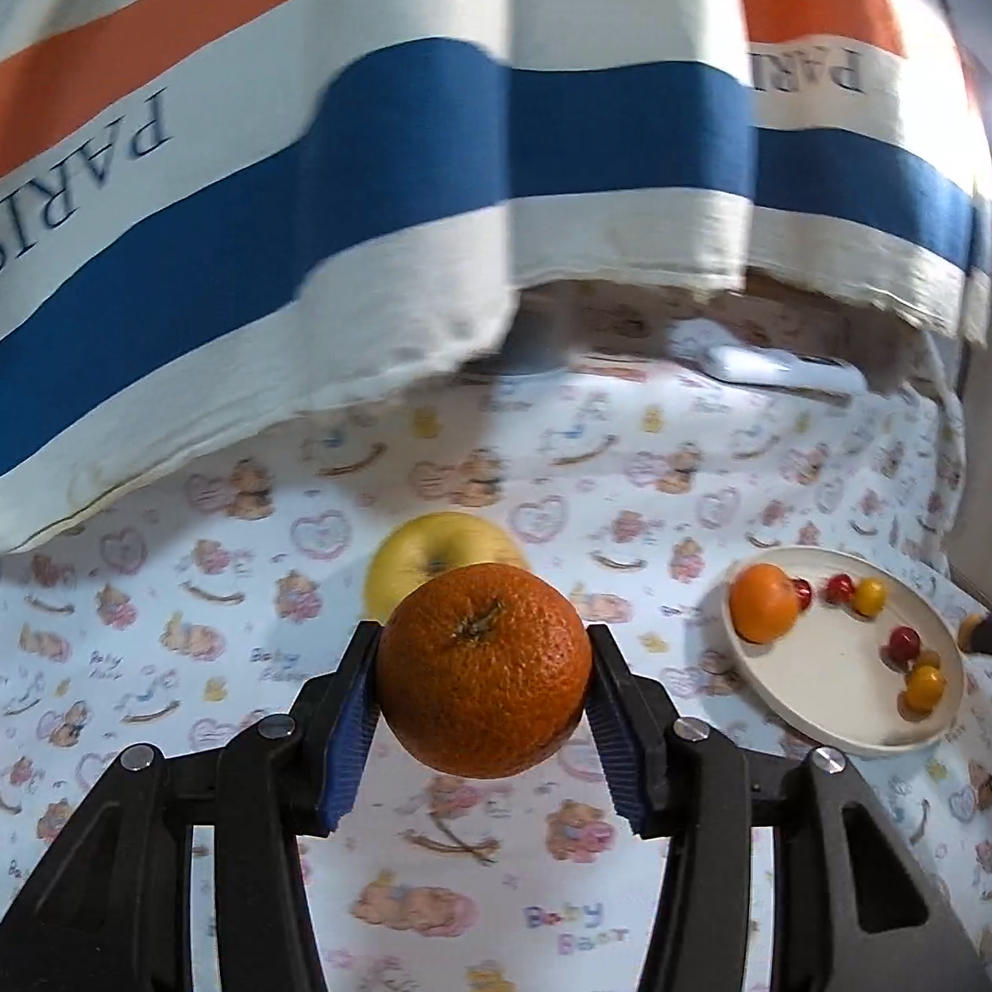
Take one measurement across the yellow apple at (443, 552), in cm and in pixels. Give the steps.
Real size ~ 7.6 cm
Edge pixels: (363, 583), (505, 530)
Apparent size = sqrt((505 - 363)**2 + (583 - 530)**2) = 152 px
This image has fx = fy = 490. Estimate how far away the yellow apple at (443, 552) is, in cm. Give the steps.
Distance from the camera = focal length * real size / apparent size = 490 * 7.6 / 152 = 24.5 cm
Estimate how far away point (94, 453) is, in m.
0.168
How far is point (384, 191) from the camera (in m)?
0.120
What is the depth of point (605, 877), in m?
0.155
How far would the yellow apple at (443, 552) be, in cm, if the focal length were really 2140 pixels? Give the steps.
Distance from the camera = focal length * real size / apparent size = 2140 * 7.6 / 152 = 107.0 cm
